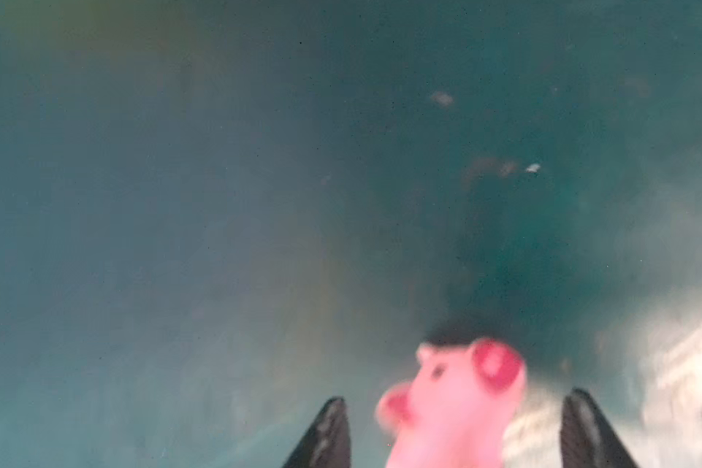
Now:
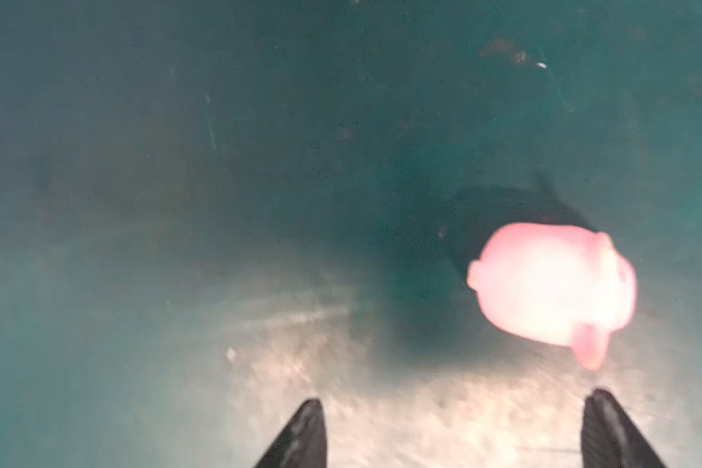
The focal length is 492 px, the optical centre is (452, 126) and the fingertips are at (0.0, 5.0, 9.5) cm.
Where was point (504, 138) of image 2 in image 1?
[522, 265]
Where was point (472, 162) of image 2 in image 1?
[499, 301]
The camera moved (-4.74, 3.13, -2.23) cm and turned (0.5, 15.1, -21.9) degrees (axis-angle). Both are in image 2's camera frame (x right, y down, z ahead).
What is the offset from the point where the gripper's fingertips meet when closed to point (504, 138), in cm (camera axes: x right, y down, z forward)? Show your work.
Same point in image 1: (522, 265)
Lens distortion: small
With the camera's turn undone = (522, 265) rotated by (-0.5, -15.1, 21.9) degrees = (336, 263)
Parallax in x = 336 − 504 = -168 px
Pixels from centre = 336 − 452 = -116 px
Depth = (focal length × move right − pixels from centre × move ahead) ÷ parallax = (492 × (-4.74) − (-116) × (-2.23)) ÷ (-168) = (-2332.08 − 258.68) ÷ (-168) = -2590.76 ÷ (-168) = 15.4 cm
Right of the camera = (x − centre x) × depth ÷ focal length = (504 − 452) × 15.4 ÷ 492 = 1.6 cm
Down from the camera = (y − centre y) × depth ÷ focal length = (138 − 126) × 15.4 ÷ 492 = 0.4 cm
Offset = (right, down, depth) − fingertips = (1.6, 0.4, 15.4) − (0.0, 5.0, 9.5) = (1.6, -4.6, 5.9) cm
Is that point where the fingertips would close? no
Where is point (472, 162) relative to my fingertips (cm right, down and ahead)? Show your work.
Same point in image 1: (499, 301)
Lens distortion: small
With the camera's turn undone = (499, 301) rotated by (-0.5, -15.1, 21.9) degrees = (299, 291)
Parallax in x = 299 − 472 = -173 px
Pixels from centre = 299 − 452 = -153 px
Depth = (focal length × move right − pixels from centre × move ahead) ÷ parallax = (492 × (-4.74) − (-153) × (-2.23)) ÷ (-173) = (-2332.08 − 341.19) ÷ (-173) = -2673.27 ÷ (-173) = 15.5 cm
Right of the camera = (x − centre x) × depth ÷ focal length = (472 − 452) × 15.5 ÷ 492 = 0.6 cm
Down from the camera = (y − centre y) × depth ÷ focal length = (162 − 126) × 15.5 ÷ 492 = 1.1 cm
Offset = (right, down, depth) − fingertips = (0.6, 1.1, 15.5) − (0.0, 5.0, 9.5) = (0.6, -3.9, 6.0) cm
Is that point where the fingertips would close? no
